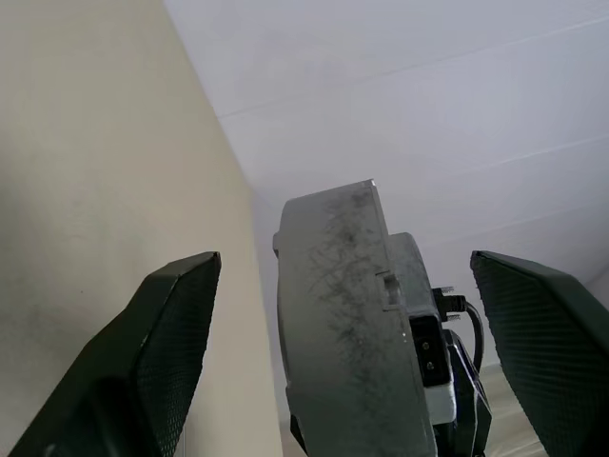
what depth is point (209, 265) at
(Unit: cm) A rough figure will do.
9

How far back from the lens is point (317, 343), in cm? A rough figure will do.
8

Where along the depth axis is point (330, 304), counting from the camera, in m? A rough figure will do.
0.09

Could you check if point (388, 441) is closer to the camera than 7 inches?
yes

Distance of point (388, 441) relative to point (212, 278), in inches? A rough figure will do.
2

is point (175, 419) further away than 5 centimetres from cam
yes

